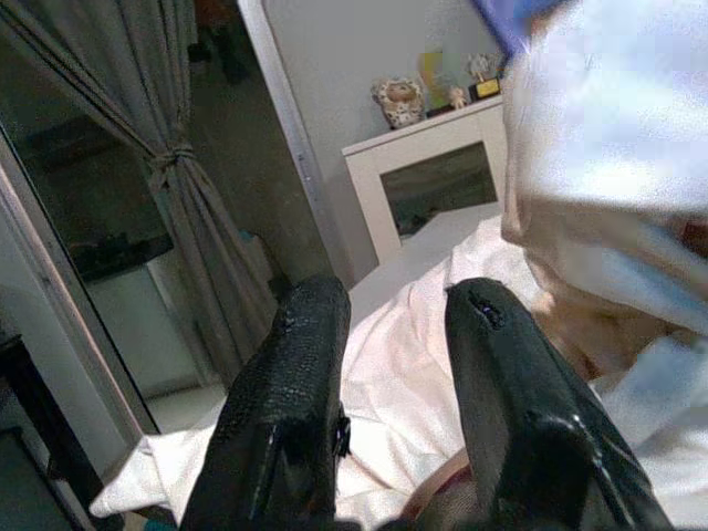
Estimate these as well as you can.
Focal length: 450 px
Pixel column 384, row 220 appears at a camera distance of 103 cm.
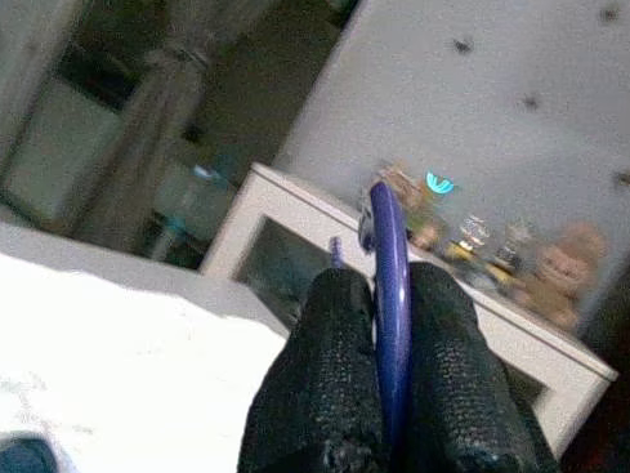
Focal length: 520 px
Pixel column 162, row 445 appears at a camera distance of 40 cm.
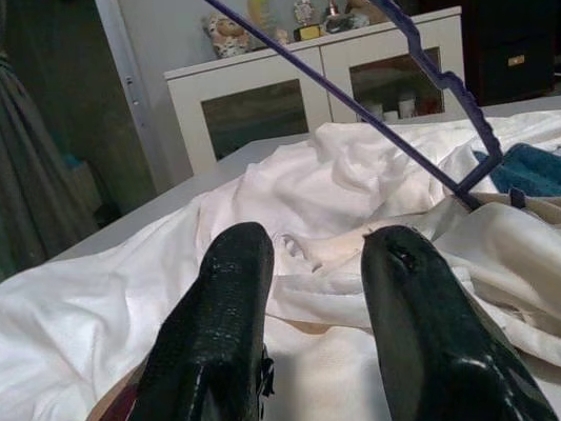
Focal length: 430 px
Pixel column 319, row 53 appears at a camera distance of 102 cm.
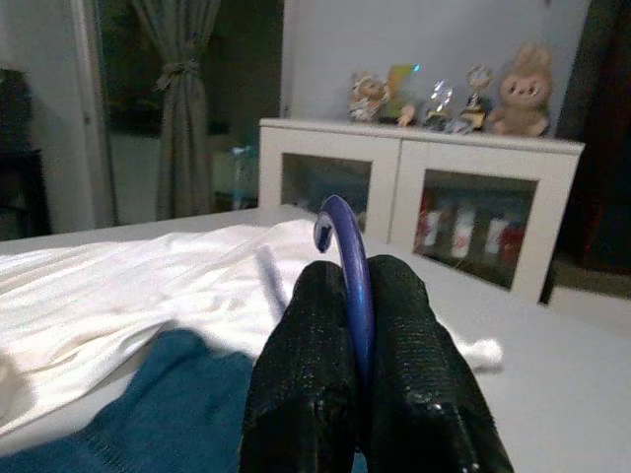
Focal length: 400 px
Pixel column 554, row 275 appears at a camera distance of 91 cm.
